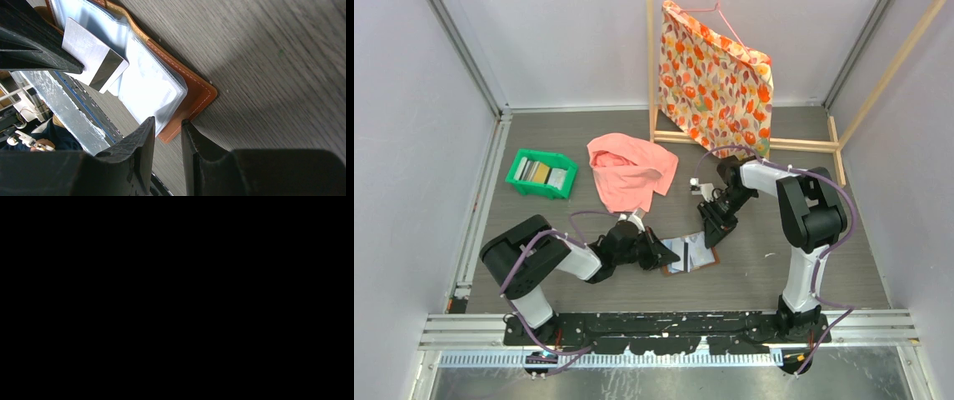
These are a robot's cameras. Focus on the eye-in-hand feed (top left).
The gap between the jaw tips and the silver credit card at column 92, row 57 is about 8 cm.
